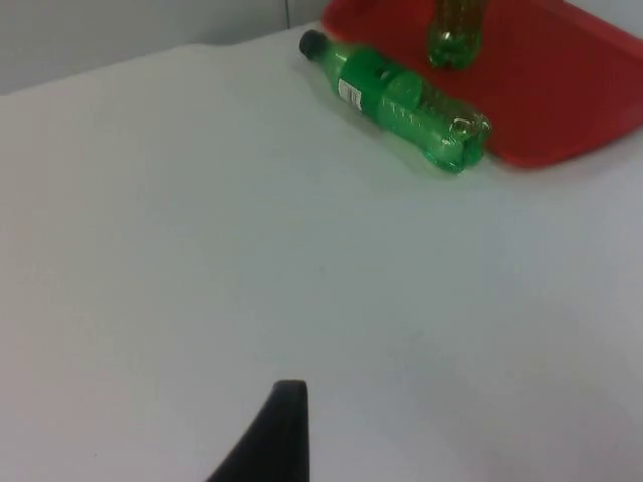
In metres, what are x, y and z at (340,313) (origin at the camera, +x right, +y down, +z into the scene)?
(0.011, 0.048, 0.473)

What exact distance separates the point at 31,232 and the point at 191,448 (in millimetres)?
258

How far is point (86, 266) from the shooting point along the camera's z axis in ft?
1.678

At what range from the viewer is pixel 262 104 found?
2.145 ft

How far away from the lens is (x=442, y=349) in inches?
17.68

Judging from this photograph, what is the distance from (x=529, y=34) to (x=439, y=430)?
1.687 ft

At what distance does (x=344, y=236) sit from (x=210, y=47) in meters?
0.341

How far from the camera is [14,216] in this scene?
552 mm

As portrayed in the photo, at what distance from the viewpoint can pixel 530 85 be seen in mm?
657

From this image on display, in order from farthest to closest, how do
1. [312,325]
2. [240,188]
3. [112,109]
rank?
[112,109], [240,188], [312,325]

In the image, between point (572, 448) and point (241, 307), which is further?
point (241, 307)

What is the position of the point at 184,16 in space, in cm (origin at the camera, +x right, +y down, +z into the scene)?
(-16.2, -27.1, 71.3)

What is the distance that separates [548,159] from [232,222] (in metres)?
0.291

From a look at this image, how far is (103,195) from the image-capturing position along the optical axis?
1.864 ft

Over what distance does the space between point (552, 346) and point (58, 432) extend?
1.139 ft

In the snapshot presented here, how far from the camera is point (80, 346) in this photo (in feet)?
1.506

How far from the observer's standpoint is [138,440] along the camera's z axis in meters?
0.410

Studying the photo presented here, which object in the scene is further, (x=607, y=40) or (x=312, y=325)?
(x=607, y=40)

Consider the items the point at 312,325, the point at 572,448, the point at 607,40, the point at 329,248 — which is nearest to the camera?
the point at 572,448

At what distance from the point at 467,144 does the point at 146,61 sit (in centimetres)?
39.2

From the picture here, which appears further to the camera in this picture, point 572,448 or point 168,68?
point 168,68

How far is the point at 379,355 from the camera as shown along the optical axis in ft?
1.467

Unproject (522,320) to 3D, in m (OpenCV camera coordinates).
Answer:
(0.148, 0.052, 0.464)
